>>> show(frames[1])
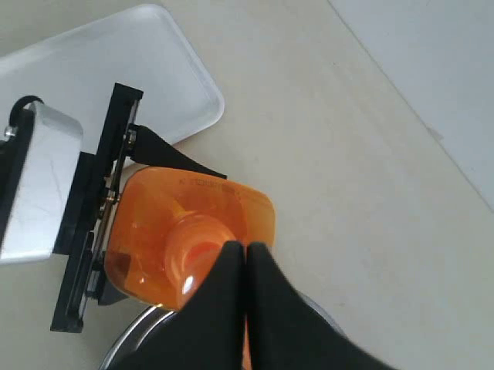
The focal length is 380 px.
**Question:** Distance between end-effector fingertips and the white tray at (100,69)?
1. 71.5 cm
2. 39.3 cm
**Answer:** 2

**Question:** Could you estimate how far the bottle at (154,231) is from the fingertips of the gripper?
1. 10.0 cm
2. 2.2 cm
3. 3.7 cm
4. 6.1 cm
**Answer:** 1

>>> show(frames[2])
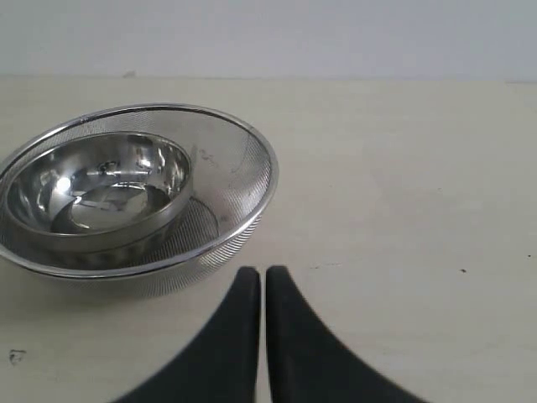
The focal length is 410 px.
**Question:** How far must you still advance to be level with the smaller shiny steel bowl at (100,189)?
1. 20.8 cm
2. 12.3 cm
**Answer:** 1

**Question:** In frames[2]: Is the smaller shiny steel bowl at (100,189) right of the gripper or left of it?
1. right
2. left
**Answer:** 2

